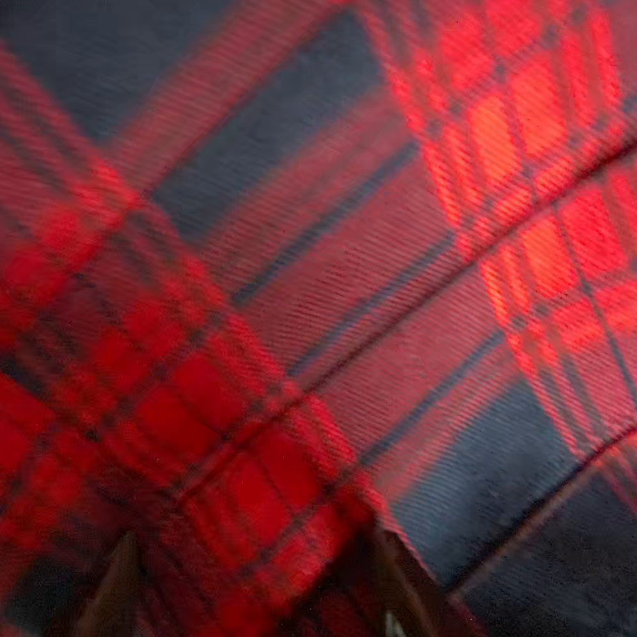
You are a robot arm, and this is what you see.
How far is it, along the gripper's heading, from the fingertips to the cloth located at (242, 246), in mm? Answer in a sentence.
Depth-wise, along the approach, the cloth located at (242, 246) lies in front of the fingers by 16 millimeters.

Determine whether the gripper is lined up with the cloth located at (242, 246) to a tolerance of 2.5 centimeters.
no

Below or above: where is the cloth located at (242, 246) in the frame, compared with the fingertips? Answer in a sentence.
In the frame, the cloth located at (242, 246) is above the fingertips.

